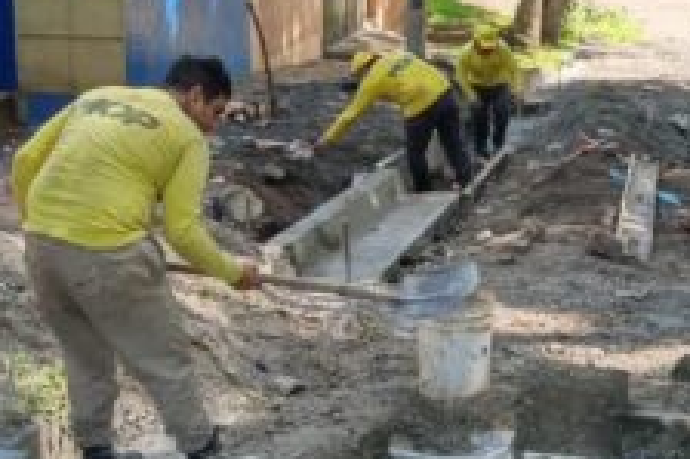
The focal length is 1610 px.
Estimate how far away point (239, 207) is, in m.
11.63
